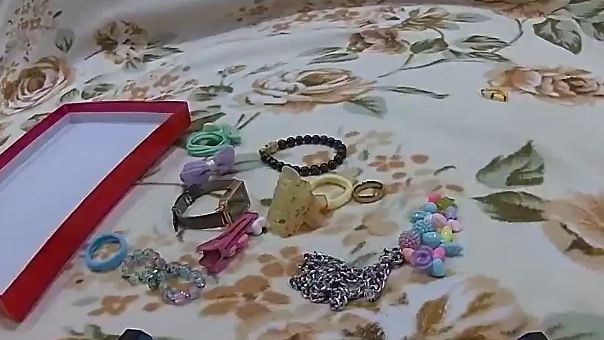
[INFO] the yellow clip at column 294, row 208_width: 3.8 centimetres
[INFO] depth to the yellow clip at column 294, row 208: 27.8 centimetres
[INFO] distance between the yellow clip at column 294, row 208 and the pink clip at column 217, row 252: 5.8 centimetres
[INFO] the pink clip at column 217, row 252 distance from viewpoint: 26.1 centimetres
